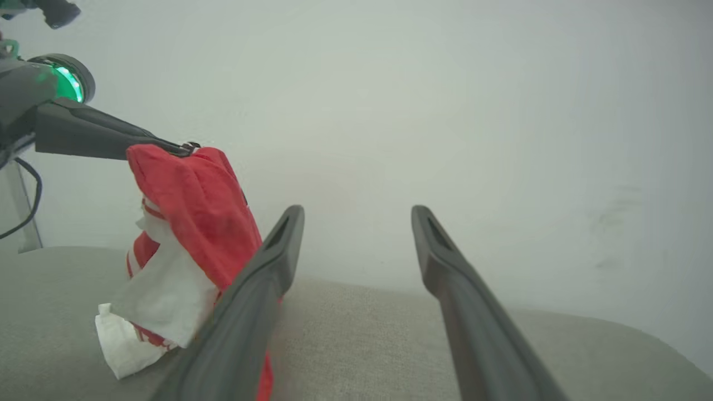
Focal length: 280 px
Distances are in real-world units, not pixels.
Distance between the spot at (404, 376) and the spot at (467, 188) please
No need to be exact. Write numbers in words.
Three hundred forty-seven millimetres.
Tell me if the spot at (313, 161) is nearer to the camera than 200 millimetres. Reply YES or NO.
NO.
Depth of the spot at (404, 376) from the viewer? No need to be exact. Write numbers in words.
Two hundred sixty-five millimetres.
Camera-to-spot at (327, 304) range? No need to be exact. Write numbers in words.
Three hundred seventy-three millimetres.
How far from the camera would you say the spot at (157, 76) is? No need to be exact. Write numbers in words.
Five hundred seventy-two millimetres.
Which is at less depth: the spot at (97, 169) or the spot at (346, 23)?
The spot at (346, 23).
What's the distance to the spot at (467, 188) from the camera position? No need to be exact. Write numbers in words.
Five hundred five millimetres.
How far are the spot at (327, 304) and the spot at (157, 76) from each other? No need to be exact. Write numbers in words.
Five hundred ninety-eight millimetres.
